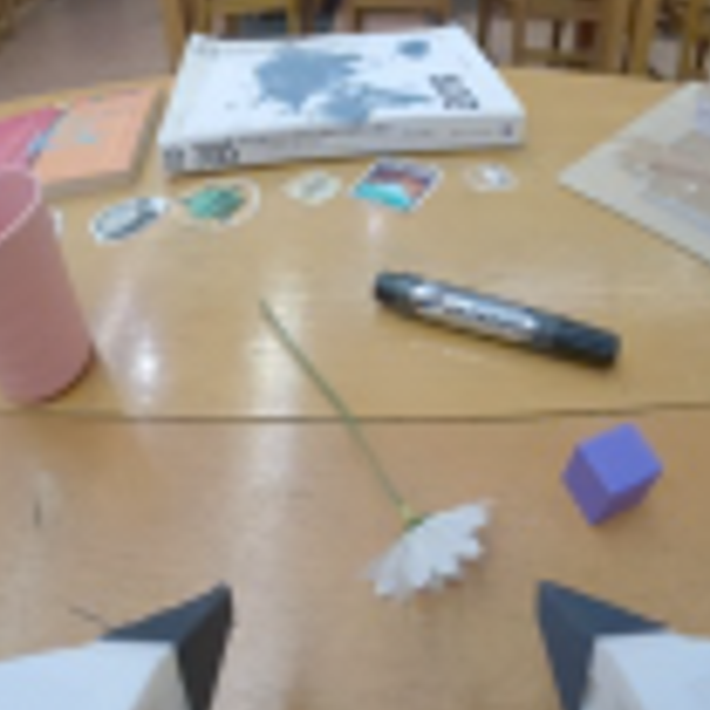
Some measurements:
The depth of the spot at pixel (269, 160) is 433 mm.
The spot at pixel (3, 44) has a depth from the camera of 3429 mm.
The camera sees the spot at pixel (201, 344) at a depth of 317 mm.
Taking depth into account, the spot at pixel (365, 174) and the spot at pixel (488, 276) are 138 mm apart.
